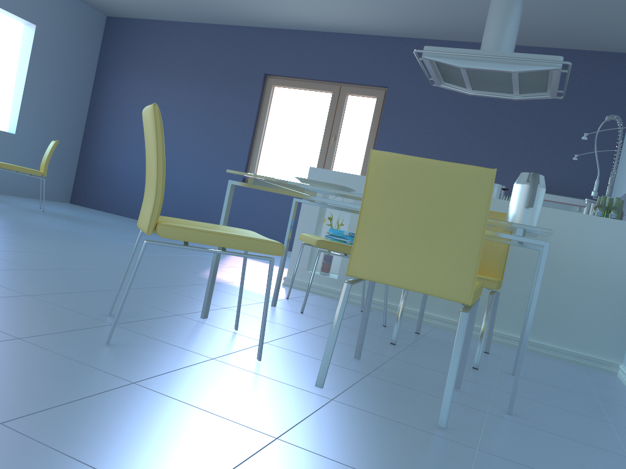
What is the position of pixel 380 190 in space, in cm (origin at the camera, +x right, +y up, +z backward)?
(19, 12, -152)

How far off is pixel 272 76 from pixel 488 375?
4.82 m

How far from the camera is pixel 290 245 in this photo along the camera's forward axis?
5959 millimetres

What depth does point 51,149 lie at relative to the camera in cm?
514

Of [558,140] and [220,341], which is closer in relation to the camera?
[220,341]

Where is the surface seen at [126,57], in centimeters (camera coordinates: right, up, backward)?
(-238, 226, -693)

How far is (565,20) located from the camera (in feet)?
14.7

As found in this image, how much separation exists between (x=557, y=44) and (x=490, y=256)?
3305 mm

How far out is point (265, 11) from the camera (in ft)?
18.8

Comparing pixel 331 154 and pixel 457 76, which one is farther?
pixel 331 154

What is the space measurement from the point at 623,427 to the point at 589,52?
164 inches

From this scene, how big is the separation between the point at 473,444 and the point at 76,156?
6894mm

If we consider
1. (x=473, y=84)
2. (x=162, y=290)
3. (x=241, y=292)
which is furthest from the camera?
(x=473, y=84)

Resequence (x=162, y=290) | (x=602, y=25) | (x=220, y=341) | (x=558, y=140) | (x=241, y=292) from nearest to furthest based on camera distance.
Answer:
(x=220, y=341) → (x=241, y=292) → (x=162, y=290) → (x=602, y=25) → (x=558, y=140)

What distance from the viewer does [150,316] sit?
6.49ft

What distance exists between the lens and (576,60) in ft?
16.4

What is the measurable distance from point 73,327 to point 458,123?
4.51m

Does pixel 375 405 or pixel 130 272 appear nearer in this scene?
pixel 375 405

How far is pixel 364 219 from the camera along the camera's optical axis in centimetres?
156

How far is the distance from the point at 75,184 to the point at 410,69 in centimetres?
454

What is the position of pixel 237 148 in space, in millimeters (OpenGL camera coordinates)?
(-872, 992, -6264)

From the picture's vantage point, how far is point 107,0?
6.45 m

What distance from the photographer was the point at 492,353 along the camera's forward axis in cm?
269
